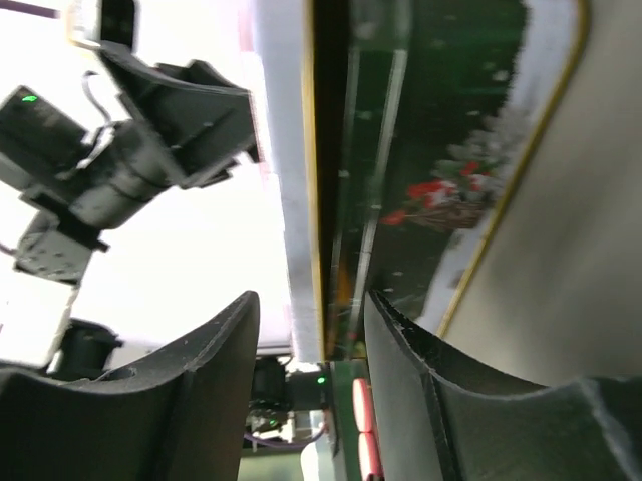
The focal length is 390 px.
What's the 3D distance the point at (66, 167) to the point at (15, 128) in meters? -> 0.039 metres.
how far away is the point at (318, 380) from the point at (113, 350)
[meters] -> 0.311 metres.
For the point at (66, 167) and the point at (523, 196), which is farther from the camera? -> The point at (66, 167).
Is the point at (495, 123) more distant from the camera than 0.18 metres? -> No.
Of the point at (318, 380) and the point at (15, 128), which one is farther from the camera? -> The point at (318, 380).
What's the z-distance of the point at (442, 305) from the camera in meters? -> 0.169 metres.
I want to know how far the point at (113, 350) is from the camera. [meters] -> 0.539 metres.
